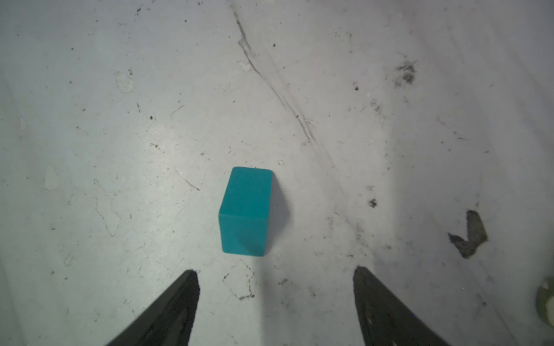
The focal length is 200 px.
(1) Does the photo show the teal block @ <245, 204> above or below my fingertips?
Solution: Above.
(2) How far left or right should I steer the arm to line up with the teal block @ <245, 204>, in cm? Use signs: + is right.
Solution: -1.6
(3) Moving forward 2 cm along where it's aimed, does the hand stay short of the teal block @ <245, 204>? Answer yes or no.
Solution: Yes.
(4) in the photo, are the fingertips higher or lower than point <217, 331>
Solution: Higher.
